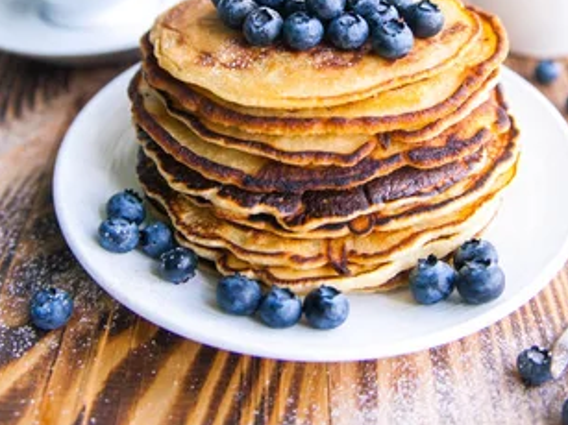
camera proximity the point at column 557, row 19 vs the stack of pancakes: the stack of pancakes
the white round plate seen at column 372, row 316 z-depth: 15 in
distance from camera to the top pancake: 16 in
